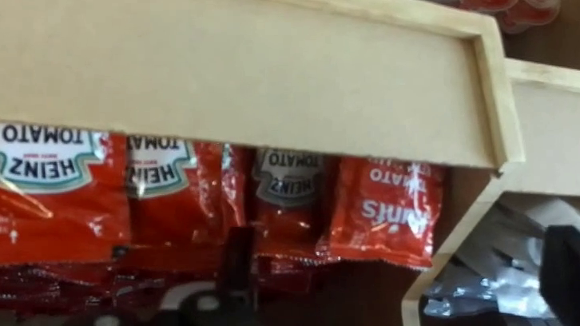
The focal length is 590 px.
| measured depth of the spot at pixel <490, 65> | 174 millimeters |
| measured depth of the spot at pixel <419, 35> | 172 millimeters |
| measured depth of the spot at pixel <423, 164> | 161 millimeters |
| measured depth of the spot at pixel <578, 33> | 335 millimeters |
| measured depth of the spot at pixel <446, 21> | 173 millimeters |
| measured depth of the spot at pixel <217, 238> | 157 millimeters |
